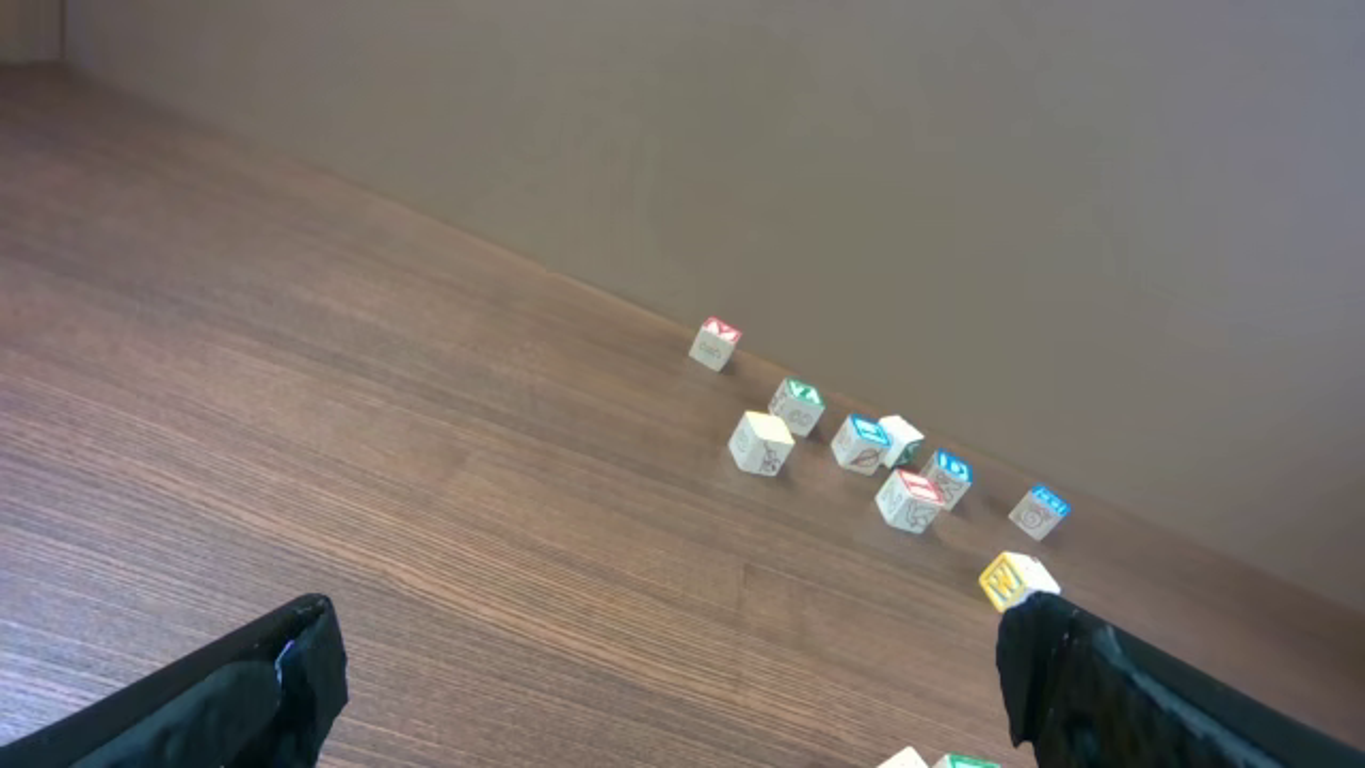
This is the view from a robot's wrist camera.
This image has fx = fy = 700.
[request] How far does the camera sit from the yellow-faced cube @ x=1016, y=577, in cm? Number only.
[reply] 45
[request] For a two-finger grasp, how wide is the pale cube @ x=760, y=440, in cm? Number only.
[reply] 4
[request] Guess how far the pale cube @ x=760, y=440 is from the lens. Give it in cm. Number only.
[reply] 46
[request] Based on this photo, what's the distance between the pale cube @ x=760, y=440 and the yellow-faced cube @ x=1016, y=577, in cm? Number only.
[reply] 19
